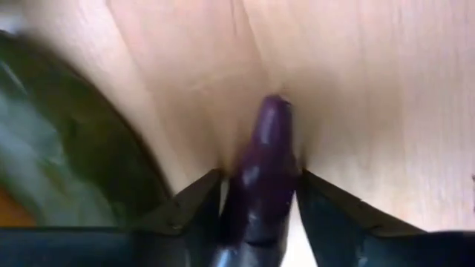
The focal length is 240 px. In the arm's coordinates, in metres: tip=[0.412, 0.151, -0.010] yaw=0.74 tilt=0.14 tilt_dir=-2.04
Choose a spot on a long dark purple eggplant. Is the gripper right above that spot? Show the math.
Long dark purple eggplant: pixel (265, 170)
Going straight down, the gripper lands at: (262, 177)
Gap right in the image ≈ 0.001 m
Gap up in the image ≈ 0.018 m
Image right, in the arm's axes = (cos(yaw), sin(yaw)) = (cos(0.74), sin(0.74)) = (0.738, 0.674)
Image up, in the arm's axes = (-sin(yaw), cos(yaw)) = (-0.674, 0.738)
Move = gap right × image right + gap up × image up = 0.001 × (0.738, 0.674) + 0.018 × (-0.674, 0.738) = (-0.011, 0.014) m
Target = tip + move = (0.412, 0.151) + (-0.011, 0.014) = (0.401, 0.165) m
Distance to move = √((-0.011)² + 0.014²) = 0.018 m
Lined up (within 0.02 m)? 0.018 < 0.02, so yes
